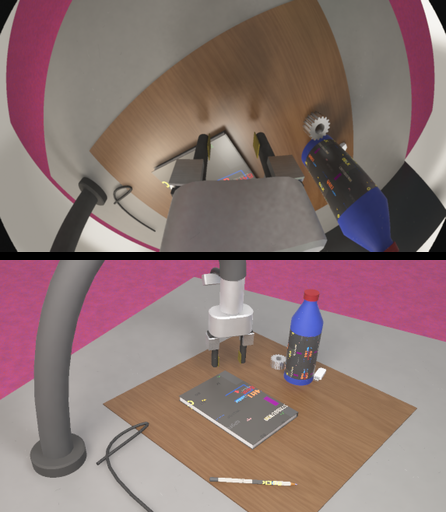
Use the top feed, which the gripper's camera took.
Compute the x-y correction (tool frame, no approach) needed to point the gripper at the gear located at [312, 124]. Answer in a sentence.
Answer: Pointing the fingers straight at the gear located at [312, 124] calls for a shift of 10.6 centimetres right and 1.4 centimetres up.
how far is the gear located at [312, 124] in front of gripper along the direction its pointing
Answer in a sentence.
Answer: The fingertips would come level with the gear located at [312, 124] after a forward move of 0.9 centimetres.
